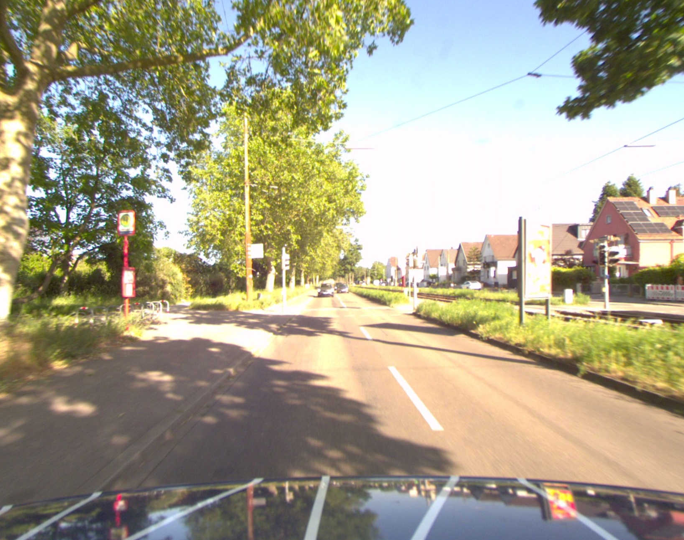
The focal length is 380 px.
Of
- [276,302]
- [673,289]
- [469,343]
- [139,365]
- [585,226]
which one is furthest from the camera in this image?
[585,226]

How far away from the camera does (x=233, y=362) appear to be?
301 inches

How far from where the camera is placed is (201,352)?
8535 mm

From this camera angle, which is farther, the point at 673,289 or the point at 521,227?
the point at 673,289

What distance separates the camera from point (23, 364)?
5277 millimetres

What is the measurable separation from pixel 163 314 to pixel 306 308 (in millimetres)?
10003

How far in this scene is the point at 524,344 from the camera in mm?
8419

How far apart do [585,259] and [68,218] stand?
5224cm

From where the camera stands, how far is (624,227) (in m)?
40.9

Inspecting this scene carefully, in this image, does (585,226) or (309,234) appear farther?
(585,226)

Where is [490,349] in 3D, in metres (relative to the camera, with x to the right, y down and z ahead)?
(3.52, 1.91, 9.20)

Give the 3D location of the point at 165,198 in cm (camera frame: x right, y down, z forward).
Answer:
(-583, -233, 1233)

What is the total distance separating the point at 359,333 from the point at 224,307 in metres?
9.35

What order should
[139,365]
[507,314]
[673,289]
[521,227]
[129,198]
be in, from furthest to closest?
[673,289], [129,198], [507,314], [521,227], [139,365]

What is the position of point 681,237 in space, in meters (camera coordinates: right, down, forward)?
(33.13, -3.11, 39.05)

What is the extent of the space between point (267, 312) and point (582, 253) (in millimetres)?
51211

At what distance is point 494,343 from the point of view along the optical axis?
946 cm

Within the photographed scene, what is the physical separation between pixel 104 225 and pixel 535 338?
20.2m

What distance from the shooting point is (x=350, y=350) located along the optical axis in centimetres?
960

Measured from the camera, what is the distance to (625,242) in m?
40.9

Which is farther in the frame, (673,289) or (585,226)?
(585,226)

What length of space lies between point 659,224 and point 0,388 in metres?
51.3

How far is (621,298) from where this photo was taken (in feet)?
115
